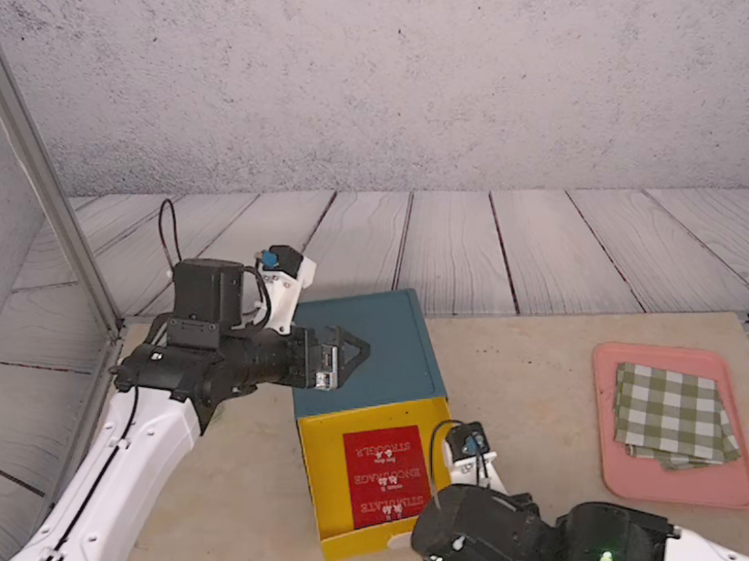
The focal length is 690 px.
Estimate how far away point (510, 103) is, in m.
0.973
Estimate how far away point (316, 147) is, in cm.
102.3
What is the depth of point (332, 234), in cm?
114.5
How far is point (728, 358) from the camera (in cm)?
117.2
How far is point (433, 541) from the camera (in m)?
0.490
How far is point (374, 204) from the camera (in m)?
1.104
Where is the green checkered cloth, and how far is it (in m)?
(672, 419), 1.075 m
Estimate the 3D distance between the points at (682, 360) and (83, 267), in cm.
102.4
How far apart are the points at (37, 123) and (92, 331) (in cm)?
38.1
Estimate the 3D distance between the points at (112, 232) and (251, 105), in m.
0.341
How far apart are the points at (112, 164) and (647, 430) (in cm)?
90.9
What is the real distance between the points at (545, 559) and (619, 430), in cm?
62.0
